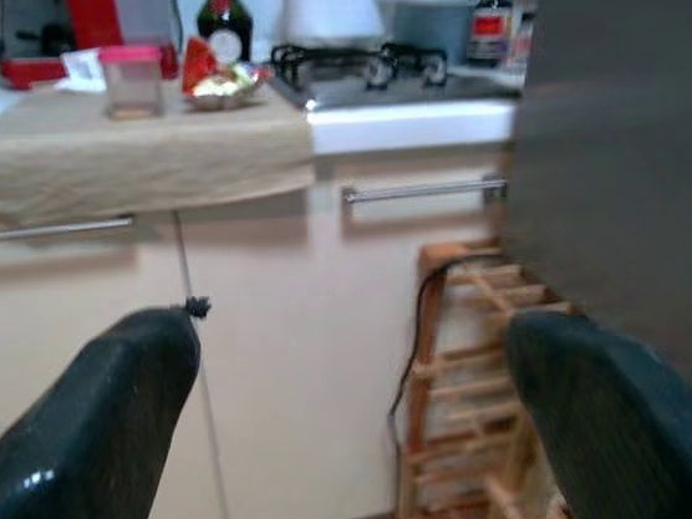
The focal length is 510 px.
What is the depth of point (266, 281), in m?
0.633
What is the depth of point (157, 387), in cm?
8.1
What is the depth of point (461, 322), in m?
0.715
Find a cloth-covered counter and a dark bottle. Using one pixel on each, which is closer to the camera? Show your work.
Cloth-covered counter: at (133, 146), depth ≈ 50.6 cm
Dark bottle: at (225, 26), depth ≈ 88.1 cm
Compare the depths: 50.6 < 88.1
Closer: cloth-covered counter
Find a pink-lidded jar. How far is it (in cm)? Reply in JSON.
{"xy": [133, 80], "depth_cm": 54.0}
